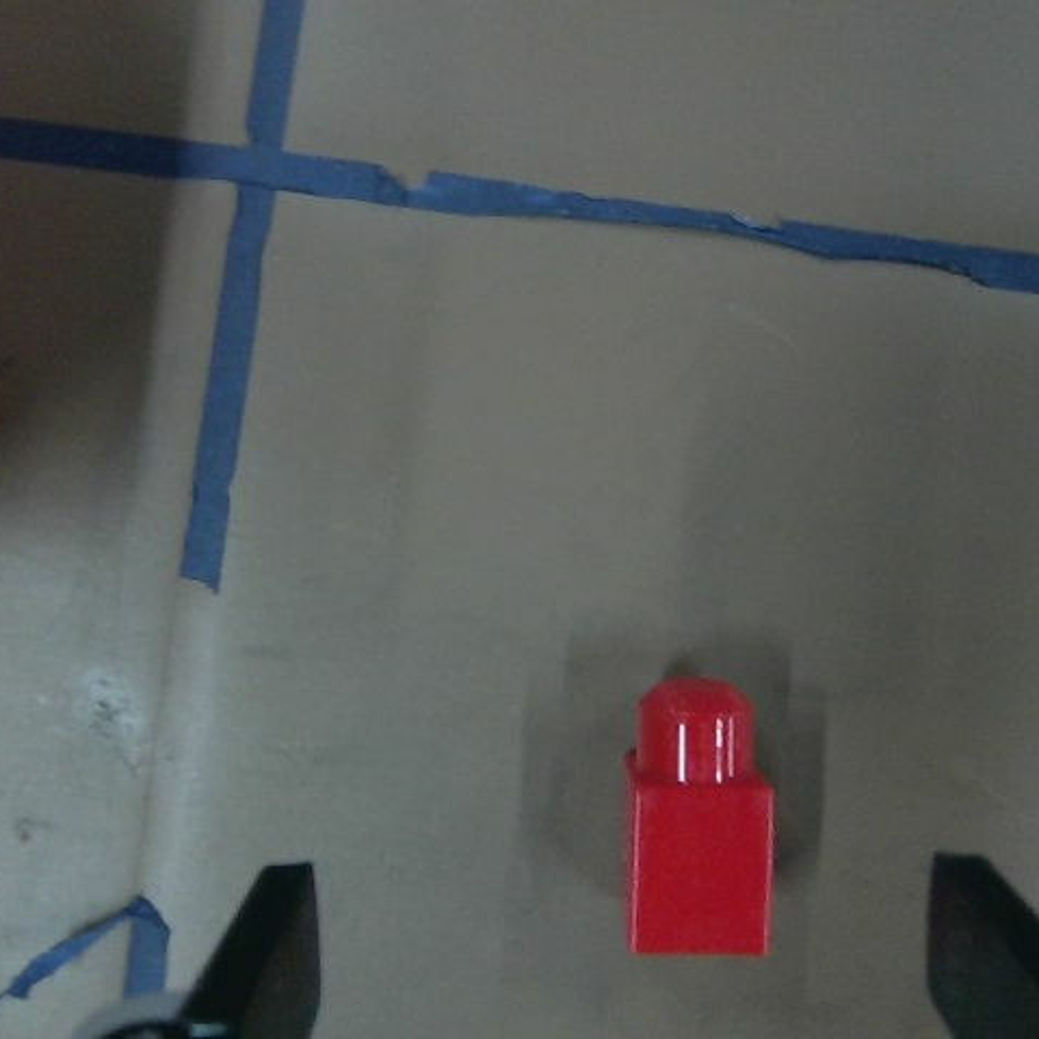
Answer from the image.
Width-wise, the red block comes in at 0.031 meters.
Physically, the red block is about 0.060 meters in length.
